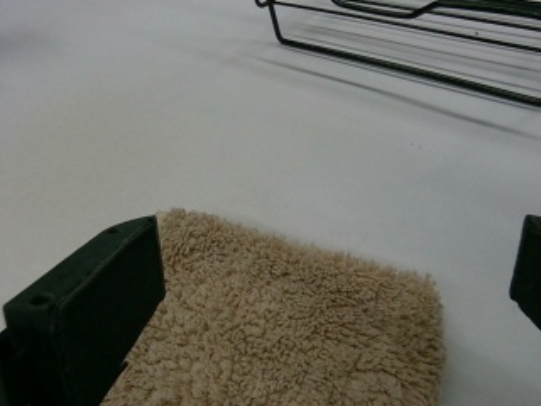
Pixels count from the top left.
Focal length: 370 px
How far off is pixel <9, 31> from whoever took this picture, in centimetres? 45.5 cm
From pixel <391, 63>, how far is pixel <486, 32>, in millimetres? 73 mm
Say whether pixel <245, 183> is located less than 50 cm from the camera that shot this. yes
